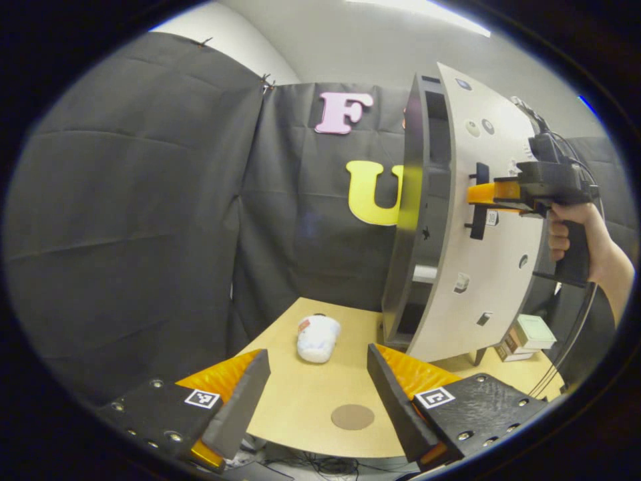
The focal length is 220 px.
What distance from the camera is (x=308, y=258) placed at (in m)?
1.043

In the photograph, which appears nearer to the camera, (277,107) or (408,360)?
(408,360)

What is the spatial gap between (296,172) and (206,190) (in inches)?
17.73

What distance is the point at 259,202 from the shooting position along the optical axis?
1.024m

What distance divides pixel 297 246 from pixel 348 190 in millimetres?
400

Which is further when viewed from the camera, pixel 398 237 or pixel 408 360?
pixel 398 237

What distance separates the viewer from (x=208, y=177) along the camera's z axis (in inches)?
31.36

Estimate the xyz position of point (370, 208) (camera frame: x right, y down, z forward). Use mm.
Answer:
(231, -169, 949)

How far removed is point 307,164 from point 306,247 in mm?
468

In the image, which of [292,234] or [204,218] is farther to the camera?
[292,234]

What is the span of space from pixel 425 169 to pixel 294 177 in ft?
2.319

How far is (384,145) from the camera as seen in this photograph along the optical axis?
0.939 meters

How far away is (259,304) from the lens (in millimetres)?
1098

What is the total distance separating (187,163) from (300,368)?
937mm

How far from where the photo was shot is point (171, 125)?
0.544 metres

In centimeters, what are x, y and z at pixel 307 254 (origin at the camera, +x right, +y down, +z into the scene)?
(-6.4, 7.6, 104.1)

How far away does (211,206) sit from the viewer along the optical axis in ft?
2.790

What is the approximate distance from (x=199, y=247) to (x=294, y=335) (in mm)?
567

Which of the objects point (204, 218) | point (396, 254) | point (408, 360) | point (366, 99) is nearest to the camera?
point (408, 360)

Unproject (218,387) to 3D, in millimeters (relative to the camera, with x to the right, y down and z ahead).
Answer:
(-58, 94, 83)

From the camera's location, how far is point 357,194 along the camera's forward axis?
961 mm

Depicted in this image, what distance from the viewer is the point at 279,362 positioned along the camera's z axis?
57.6 centimetres

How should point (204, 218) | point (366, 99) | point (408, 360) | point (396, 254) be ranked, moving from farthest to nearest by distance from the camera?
1. point (366, 99)
2. point (204, 218)
3. point (396, 254)
4. point (408, 360)
